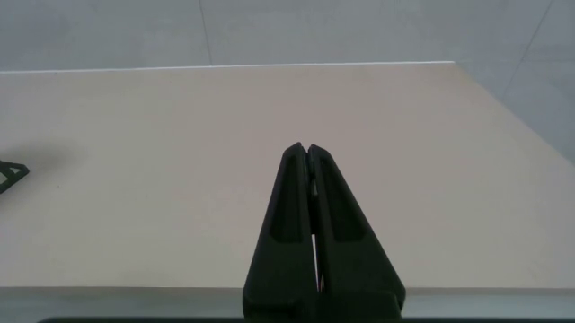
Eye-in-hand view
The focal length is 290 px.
Which of the two, the spot at [535, 65] or the spot at [477, 95], is further from the camera?
a: the spot at [535, 65]
b: the spot at [477, 95]
Answer: a
Which one is deeper in the image, the spot at [90, 191] or the spot at [471, 125]?
a: the spot at [90, 191]
b: the spot at [471, 125]
Answer: b
Depth estimate for the spot at [439, 281], please.
a: 31 cm
b: 46 cm
Answer: a
